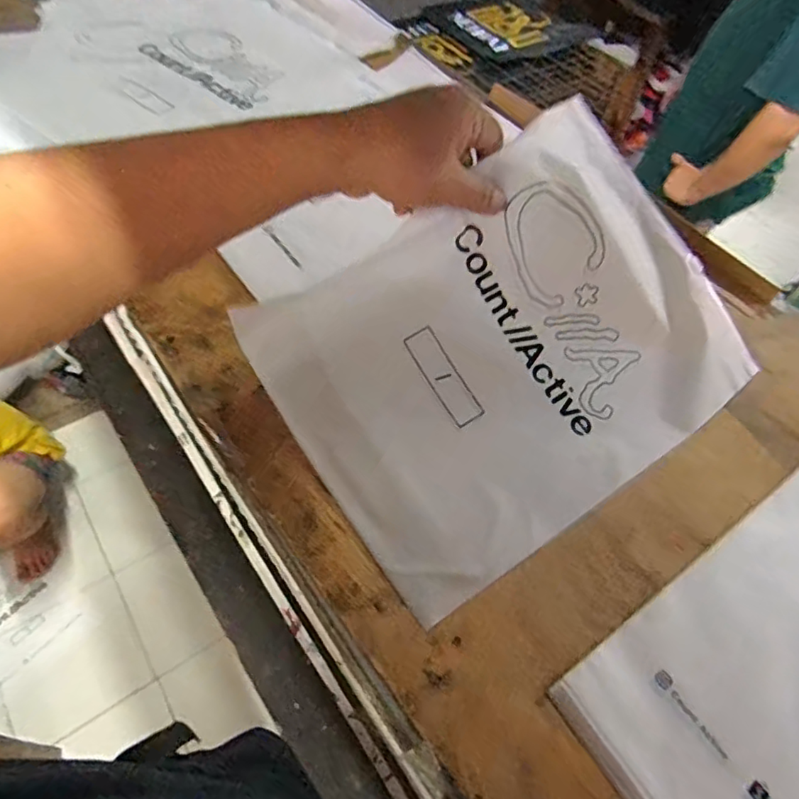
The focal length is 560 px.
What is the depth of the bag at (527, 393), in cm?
40.4
